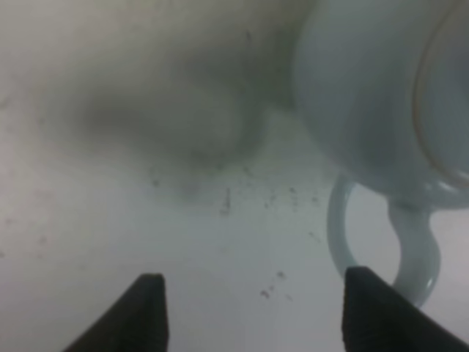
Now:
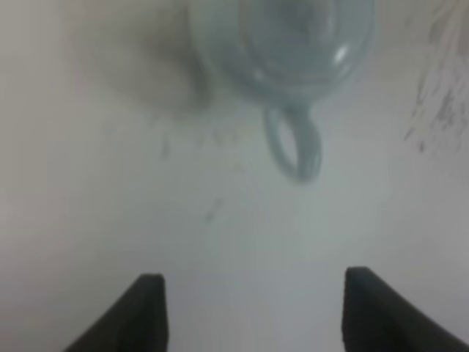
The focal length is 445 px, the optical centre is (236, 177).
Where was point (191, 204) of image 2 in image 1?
[255, 279]
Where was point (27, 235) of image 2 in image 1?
[43, 309]
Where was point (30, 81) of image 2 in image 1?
[70, 114]
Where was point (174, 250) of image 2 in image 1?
[225, 333]
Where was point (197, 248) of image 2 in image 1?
[253, 331]
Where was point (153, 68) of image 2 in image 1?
[235, 109]
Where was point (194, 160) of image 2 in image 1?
[267, 226]
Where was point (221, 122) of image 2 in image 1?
[308, 182]
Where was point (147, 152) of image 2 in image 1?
[210, 213]
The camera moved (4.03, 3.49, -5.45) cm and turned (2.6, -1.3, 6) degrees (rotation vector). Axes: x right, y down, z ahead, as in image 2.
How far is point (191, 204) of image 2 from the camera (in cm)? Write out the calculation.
Match in image 1: (255, 279)
Lens distortion: small
With the camera's turn undone = (255, 279) rotated by (-2.6, 1.3, -6) degrees = (277, 298)
Parallax in y = 298 − 204 = 94 px
Pixels from centre = 298 − 177 = 121 px
Depth = (focal length × move down − pixels from centre × move ahead) / parallax = (445 × 3.49 − 121 × (-5.45)) / 94 = (1553.05 − (-659.45)) / 94 = 2212.5 / 94 = 23.5 cm
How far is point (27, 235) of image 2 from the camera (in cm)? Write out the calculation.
Match in image 1: (43, 309)
Lens distortion: small
With the camera's turn undone = (43, 309) rotated by (-2.6, 1.3, -6) degrees = (68, 349)
Parallax in y = 349 − 235 = 114 px
Pixels from centre = 349 − 177 = 172 px
Depth = (focal length × move down − pixels from centre × move ahead) / parallax = (445 × 3.49 − 172 × (-5.45)) / 114 = (1553.05 − (-937.4)) / 114 = 2490.45 / 114 = 21.8 cm
